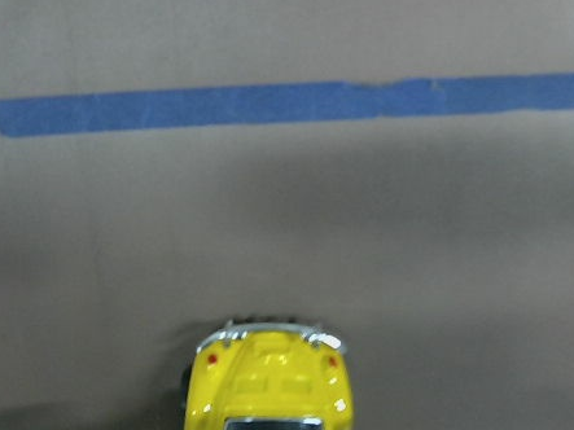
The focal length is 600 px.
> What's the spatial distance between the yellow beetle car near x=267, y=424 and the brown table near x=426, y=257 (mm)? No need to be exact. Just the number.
73
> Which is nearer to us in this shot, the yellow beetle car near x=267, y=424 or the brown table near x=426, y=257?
yellow beetle car
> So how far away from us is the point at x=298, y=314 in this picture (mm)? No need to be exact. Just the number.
190
